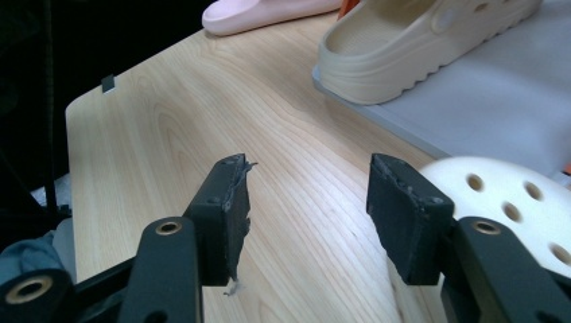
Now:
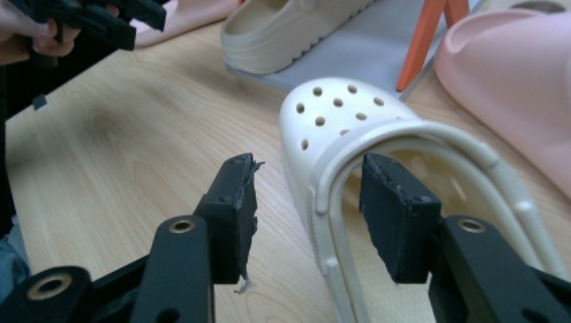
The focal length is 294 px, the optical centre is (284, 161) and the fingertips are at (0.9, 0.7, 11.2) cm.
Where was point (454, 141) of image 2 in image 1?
out of view
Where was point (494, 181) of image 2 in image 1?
out of view
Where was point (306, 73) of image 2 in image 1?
[417, 112]
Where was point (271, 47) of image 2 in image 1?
[381, 75]
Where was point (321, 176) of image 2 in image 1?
out of view
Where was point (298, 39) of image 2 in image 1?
[415, 67]
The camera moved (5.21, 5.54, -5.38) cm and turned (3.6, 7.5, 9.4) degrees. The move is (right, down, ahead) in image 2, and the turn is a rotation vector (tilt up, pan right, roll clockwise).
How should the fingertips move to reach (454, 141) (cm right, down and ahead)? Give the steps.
In image 1: out of view, so can't triangulate
Estimated depth: about 12.4 cm
Right of the camera = (x - centre x) * depth / focal length = (454 - 284) * 12.4 / 294 = 7.2 cm
Down from the camera = (y - centre y) * depth / focal length = (141 - 161) * 12.4 / 294 = -0.8 cm
From the fingertips = (right, down, depth) - fingertips = (7.2, -0.8, 12.4) - (0.9, 0.7, 11.2) = (6.3, -1.5, 1.2) cm
Between the fingers? no
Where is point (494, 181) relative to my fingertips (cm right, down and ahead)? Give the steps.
In image 1: out of view, so can't triangulate
Estimated depth: about 12.8 cm
Right of the camera: about 9.3 cm
Down from the camera: about 0.9 cm
From the fingertips = (right, down, depth) - fingertips = (9.3, 0.9, 12.8) - (0.9, 0.7, 11.2) = (8.4, 0.2, 1.6) cm
Between the fingers? no
